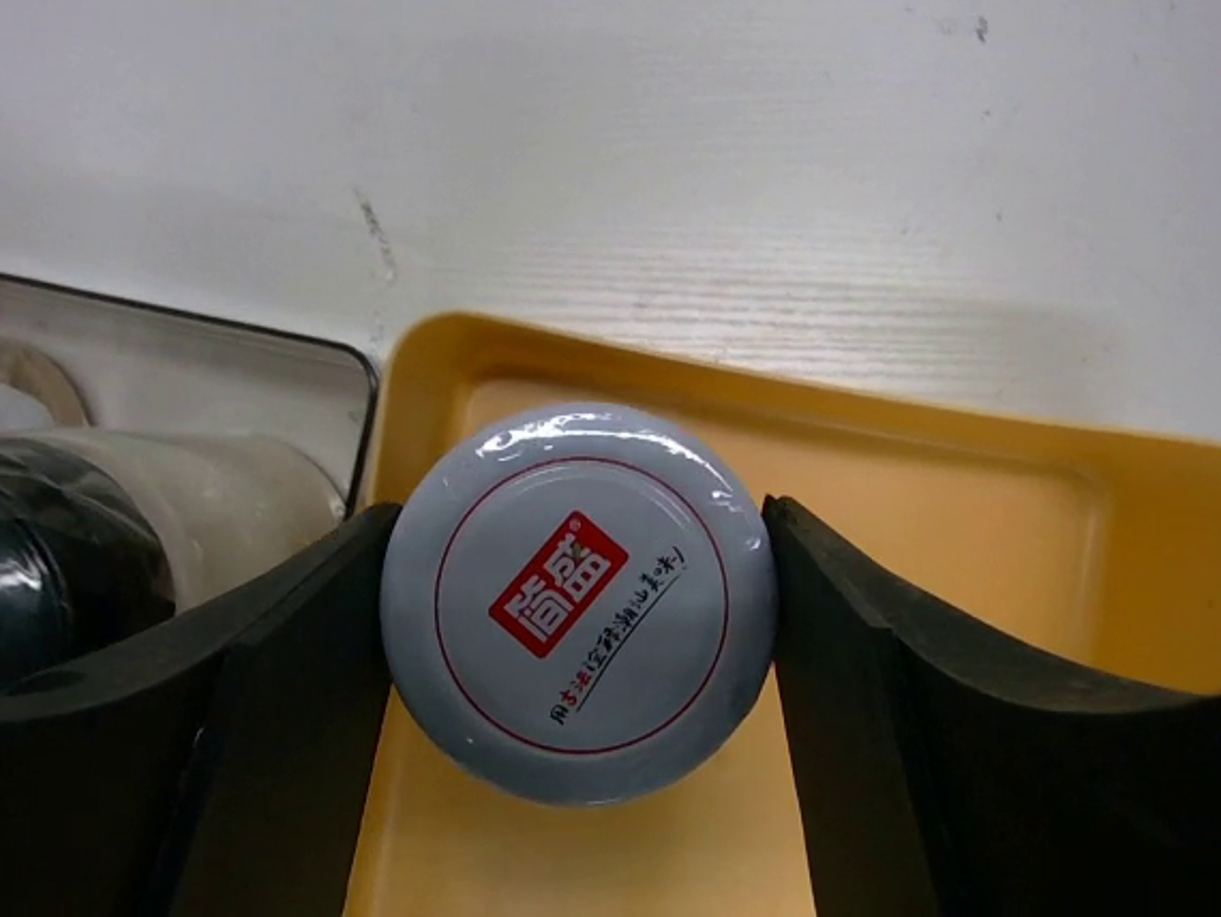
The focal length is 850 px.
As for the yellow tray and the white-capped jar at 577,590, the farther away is the yellow tray.
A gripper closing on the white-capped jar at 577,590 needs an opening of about 6 cm.
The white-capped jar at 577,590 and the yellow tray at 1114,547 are 16 cm apart.
